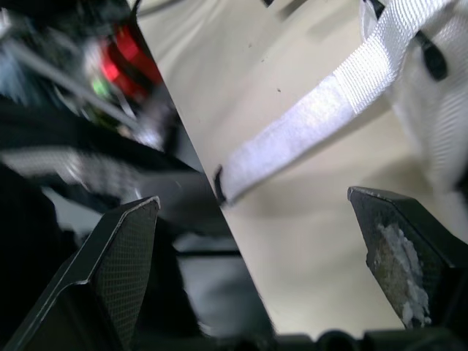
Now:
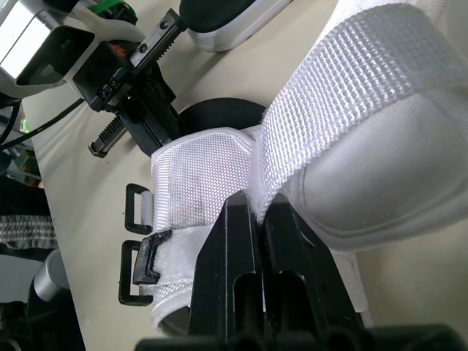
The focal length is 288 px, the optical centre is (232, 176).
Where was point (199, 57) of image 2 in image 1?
out of view
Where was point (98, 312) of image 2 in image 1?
[234, 213]
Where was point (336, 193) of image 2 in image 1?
out of view
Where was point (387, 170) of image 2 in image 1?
out of view
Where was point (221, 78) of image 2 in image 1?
out of view
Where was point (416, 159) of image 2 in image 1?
out of view
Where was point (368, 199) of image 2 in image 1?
out of view
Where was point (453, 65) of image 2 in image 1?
moved
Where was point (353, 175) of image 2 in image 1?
out of view
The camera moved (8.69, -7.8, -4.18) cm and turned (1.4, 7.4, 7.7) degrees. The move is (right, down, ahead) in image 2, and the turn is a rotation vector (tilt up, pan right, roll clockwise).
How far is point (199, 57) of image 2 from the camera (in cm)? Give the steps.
In image 1: out of view, so can't triangulate
Estimated depth: about 26.1 cm
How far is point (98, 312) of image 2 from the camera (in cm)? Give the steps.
In image 1: (234, 213)
Lens distortion: small
With the camera's turn undone = (234, 213) rotated by (-1.4, -7.4, -7.7) degrees = (202, 222)
Disparity in x = 202 - 98 = 104 px
Pixels from centre = 202 - 232 = -30 px
Depth = (focal length * move right - pixels from centre * move ahead) / disparity = (288 * 8.69 - (-30) * (-4.18)) / 104 = (2502.72 - 125.4) / 104 = 2377.32 / 104 = 22.9 cm
